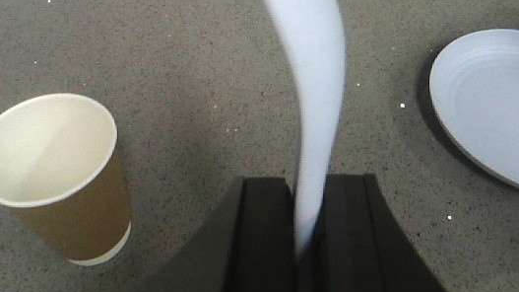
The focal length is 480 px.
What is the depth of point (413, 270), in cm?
8.4
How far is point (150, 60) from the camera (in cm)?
55.7
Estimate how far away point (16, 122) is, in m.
0.344
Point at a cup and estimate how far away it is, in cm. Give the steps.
Position in the image: (37, 177)
Opposite edges: (65, 94), (65, 256)
Apparent span = 256 − 94 = 162 px
Actual span ≈ 12.5 cm
Depth = focal length × actual span / apparent span = 480 × 12.5 / 162 = 37.0 cm
